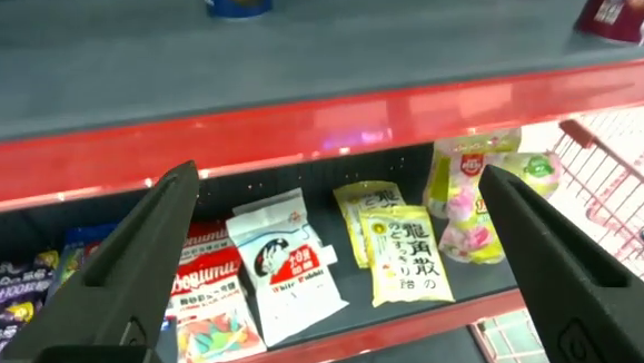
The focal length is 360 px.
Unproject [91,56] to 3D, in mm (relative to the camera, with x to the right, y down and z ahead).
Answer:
(-195, -106, 306)

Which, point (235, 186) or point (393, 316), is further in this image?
point (235, 186)

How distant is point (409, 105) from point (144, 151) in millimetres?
184

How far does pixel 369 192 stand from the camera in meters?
0.737

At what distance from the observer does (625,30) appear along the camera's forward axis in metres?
0.309

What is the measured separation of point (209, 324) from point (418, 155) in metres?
0.512

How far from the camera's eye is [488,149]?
0.587 metres

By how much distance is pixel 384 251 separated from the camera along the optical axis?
62.7cm

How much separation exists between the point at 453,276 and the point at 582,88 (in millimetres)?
409

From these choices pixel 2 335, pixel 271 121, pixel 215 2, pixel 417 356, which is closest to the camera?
pixel 271 121

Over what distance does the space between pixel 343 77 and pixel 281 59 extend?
58 millimetres

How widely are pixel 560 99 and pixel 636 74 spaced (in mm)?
73

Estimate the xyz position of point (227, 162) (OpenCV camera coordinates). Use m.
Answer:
(-0.064, -0.013, 0.245)

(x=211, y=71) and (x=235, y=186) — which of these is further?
(x=235, y=186)

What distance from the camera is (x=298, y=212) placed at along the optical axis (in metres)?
0.654

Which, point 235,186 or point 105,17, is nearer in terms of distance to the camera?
point 105,17

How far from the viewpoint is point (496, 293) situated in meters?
0.608

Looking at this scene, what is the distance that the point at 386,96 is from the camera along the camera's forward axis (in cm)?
26.0

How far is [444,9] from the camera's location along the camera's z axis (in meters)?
0.383

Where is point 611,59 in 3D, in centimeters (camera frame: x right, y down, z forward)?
(23.0, -9.7, 29.7)

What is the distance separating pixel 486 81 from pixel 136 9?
0.359 metres

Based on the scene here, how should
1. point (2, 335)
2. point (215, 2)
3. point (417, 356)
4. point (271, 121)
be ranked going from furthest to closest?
point (417, 356) > point (2, 335) > point (215, 2) > point (271, 121)

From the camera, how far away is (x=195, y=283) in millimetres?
560
